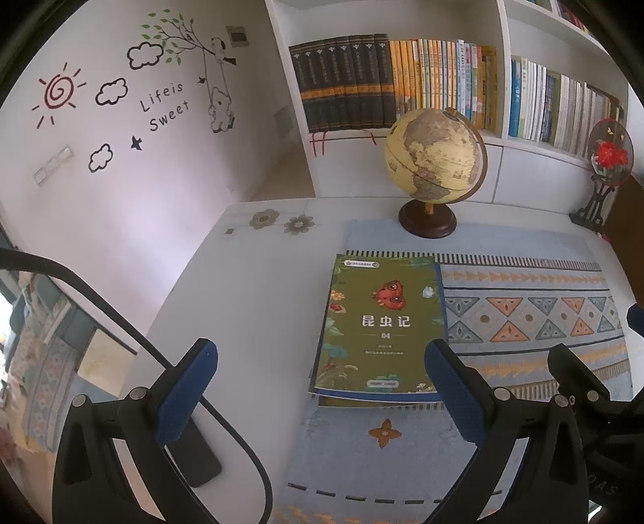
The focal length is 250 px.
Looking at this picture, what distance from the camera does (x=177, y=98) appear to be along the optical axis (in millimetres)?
1179

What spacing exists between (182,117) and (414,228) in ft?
5.549

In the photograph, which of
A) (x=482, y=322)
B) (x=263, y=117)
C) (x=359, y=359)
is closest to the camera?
(x=359, y=359)

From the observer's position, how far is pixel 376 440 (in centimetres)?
26.9

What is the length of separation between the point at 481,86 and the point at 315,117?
0.418m

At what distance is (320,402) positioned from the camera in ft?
0.930

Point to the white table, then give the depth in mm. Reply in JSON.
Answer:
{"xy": [242, 282], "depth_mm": 517}

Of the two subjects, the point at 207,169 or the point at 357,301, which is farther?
the point at 207,169

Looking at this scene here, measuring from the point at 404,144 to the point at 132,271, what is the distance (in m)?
1.446

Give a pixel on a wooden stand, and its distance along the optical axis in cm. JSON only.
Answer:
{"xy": [428, 223], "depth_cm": 50.0}

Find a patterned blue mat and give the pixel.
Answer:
(531, 306)

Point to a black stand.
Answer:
[593, 210]

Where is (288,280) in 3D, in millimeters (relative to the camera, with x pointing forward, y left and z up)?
(495, 62, -23)

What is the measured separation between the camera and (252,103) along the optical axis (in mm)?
2029

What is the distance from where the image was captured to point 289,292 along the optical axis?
47.4cm

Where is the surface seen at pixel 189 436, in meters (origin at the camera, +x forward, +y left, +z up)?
(0.297, 0.214, -0.276)

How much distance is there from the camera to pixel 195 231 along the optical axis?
1.611 m

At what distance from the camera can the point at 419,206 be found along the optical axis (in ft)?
1.760

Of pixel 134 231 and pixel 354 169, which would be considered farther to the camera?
pixel 134 231

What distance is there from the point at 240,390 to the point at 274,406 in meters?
0.066

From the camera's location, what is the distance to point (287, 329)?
42.1cm
